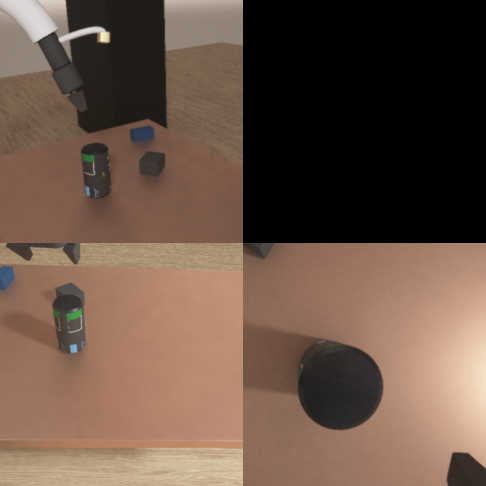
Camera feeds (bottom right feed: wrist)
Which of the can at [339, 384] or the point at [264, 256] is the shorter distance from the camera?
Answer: the can at [339, 384]
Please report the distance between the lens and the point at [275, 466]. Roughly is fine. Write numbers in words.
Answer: three hundred sixty-two millimetres
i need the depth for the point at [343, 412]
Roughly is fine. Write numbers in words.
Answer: two hundred forty-six millimetres
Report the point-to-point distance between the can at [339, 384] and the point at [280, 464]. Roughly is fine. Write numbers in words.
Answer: one hundred seventy-two millimetres
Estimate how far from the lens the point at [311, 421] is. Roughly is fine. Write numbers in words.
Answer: three hundred sixty-five millimetres
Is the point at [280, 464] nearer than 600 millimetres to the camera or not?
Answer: yes
